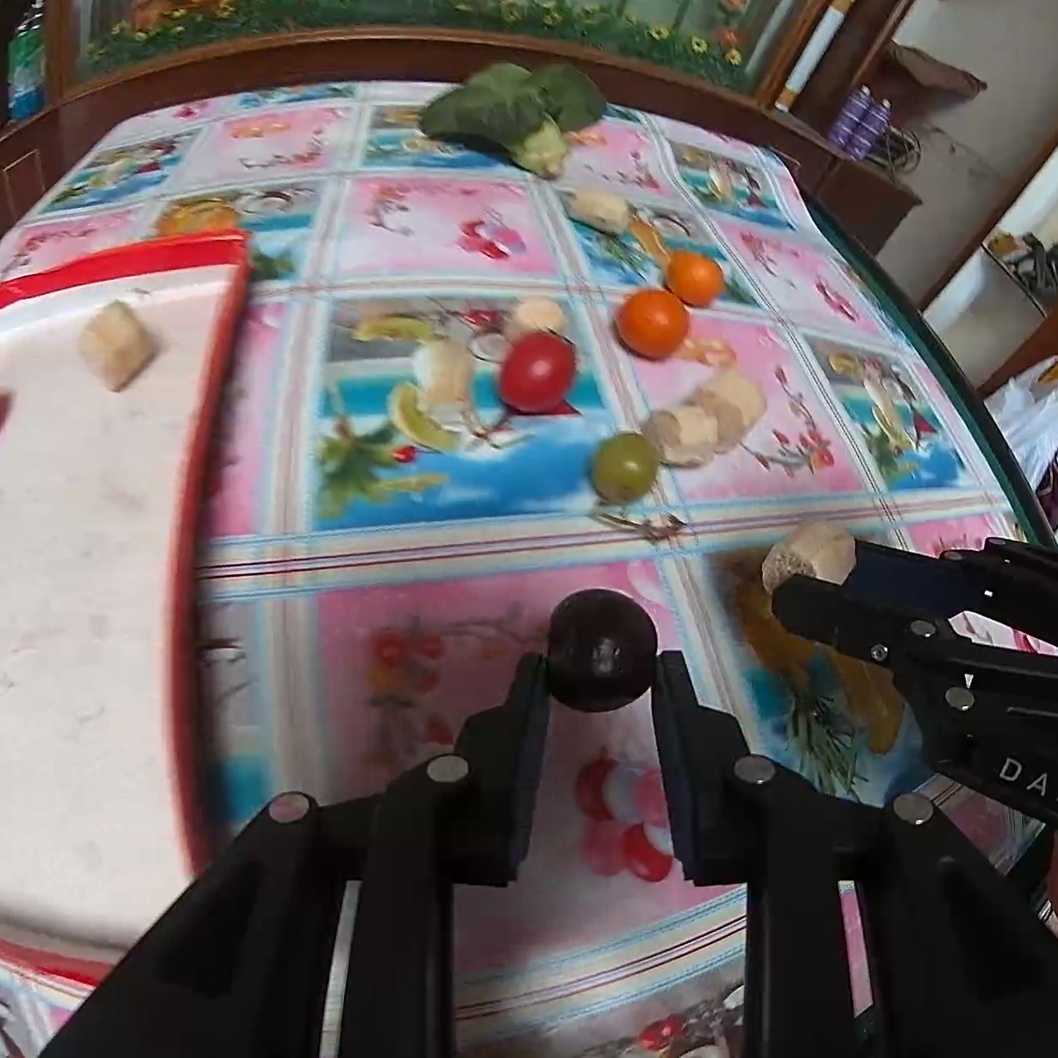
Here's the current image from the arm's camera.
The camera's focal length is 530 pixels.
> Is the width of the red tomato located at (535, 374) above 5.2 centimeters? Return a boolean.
false
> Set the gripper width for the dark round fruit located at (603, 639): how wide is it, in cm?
2.4 centimeters
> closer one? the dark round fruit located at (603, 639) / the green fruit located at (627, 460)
the dark round fruit
